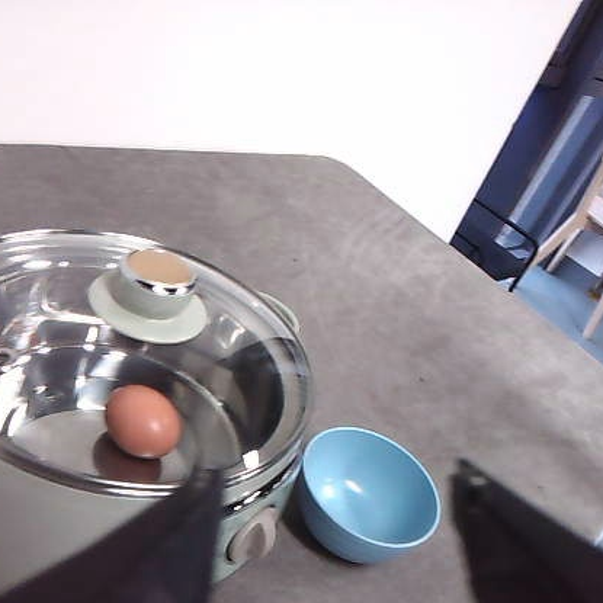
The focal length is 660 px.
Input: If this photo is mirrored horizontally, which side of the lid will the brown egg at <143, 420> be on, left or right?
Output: left
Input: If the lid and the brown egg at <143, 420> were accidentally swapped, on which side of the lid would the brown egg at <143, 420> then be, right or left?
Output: left
